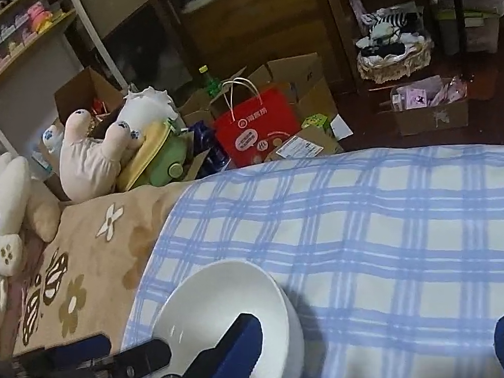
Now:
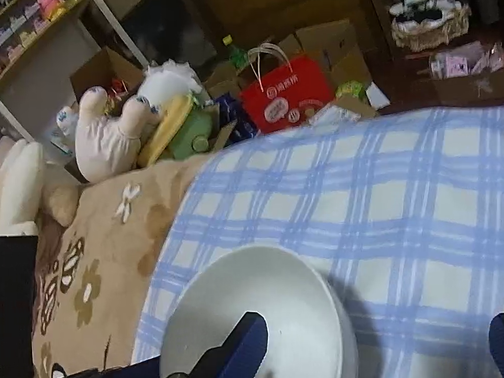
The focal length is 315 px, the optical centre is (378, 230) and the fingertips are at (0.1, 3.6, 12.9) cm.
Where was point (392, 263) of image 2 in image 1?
[333, 276]
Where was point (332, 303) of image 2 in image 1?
[284, 307]
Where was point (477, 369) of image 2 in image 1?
[395, 356]
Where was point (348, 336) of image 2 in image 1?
[296, 332]
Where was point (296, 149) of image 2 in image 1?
[262, 181]
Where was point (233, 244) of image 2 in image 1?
[208, 261]
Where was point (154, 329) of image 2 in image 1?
[139, 333]
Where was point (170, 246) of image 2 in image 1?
[153, 262]
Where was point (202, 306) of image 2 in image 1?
[181, 313]
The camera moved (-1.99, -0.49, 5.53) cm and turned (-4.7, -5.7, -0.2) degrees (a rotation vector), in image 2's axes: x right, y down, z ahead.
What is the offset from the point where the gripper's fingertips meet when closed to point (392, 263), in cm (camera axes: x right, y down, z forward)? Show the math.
Match in image 1: (333, 276)
Lens distortion: small
Without the rotation = (333, 276) rotated by (4.7, 5.7, 0.2) degrees = (365, 249)
Parallax in x = 365 − 392 = -27 px
Pixels from centre = 365 − 378 = -13 px
Depth = (focal length × move right − pixels from centre × move ahead) ÷ parallax = (315 × (-1.99) − (-13) × 5.53) ÷ (-27) = (-626.85 − (-71.89)) ÷ (-27) = -554.96 ÷ (-27) = 20.6 cm
Right of the camera = (x − centre x) × depth ÷ focal length = (392 − 378) × 20.6 ÷ 315 = 0.9 cm
Down from the camera = (y − centre y) × depth ÷ focal length = (263 − 230) × 20.6 ÷ 315 = 2.2 cm
From the fingertips = (right, down, depth) − fingertips = (0.9, 2.2, 20.6) − (0.1, 3.6, 12.9) = (0.8, -1.4, 7.7) cm
Between the fingers? no
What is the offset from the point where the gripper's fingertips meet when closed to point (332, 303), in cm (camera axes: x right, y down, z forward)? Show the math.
Match in image 1: (284, 307)
Lens distortion: too large to triangulate
Depth by eye ≈ 14.3 cm
Right of the camera = (x − centre x) × depth ÷ focal length = (332 − 378) × 14.3 ÷ 315 = -2.1 cm
Down from the camera = (y − centre y) × depth ÷ focal length = (303 − 230) × 14.3 ÷ 315 = 3.3 cm
From the fingertips = (right, down, depth) − fingertips = (-2.1, 3.3, 14.3) − (0.1, 3.6, 12.9) = (-2.2, -0.3, 1.4) cm
Between the fingers? maybe
